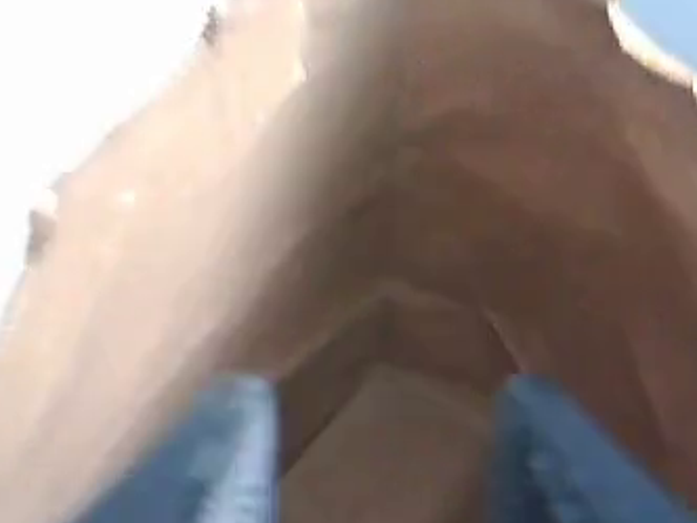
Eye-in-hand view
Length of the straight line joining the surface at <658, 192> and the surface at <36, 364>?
About 16.9 cm.

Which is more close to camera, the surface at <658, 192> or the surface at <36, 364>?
The surface at <36, 364> is nearer.

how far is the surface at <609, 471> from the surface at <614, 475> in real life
I'd say 0.1 cm.

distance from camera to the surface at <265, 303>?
Estimated at 37.3 cm.

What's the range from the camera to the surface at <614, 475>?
That's 9.2 cm.

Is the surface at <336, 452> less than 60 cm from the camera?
yes

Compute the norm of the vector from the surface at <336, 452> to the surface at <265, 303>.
11.6 cm

